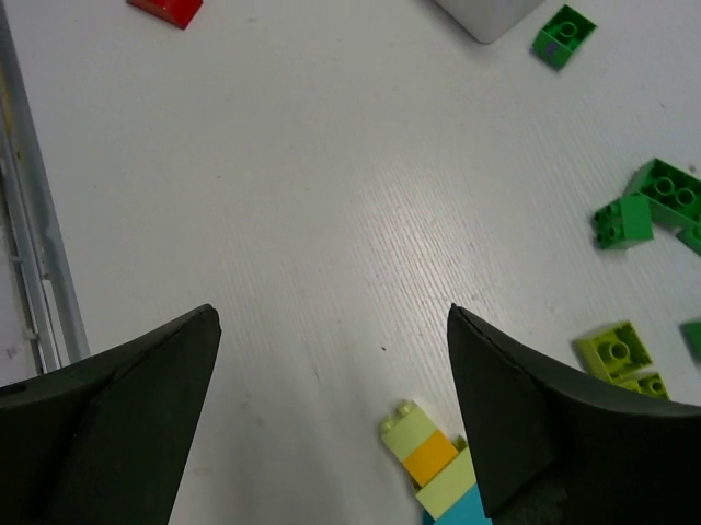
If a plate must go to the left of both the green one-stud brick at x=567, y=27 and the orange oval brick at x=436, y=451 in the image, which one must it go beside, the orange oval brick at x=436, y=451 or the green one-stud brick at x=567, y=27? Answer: the orange oval brick
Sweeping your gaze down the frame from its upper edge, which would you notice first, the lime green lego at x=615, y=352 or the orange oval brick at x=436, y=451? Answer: the lime green lego
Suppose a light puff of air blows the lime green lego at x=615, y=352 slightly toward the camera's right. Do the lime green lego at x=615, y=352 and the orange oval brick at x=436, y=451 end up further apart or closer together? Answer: further apart
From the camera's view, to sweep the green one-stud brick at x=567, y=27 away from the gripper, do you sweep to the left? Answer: no
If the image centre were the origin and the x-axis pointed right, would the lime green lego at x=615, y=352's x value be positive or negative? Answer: positive
